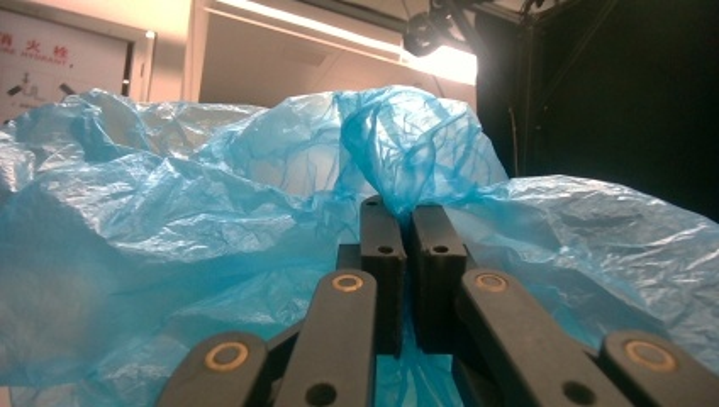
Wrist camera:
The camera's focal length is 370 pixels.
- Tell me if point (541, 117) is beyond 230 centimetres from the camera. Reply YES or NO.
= NO
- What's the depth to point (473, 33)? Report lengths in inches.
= 60.5
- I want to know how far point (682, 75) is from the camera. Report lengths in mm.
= 1177
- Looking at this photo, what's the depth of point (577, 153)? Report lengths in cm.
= 147.7
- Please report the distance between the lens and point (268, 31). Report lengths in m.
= 1.872
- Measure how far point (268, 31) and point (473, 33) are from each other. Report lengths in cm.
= 101.5
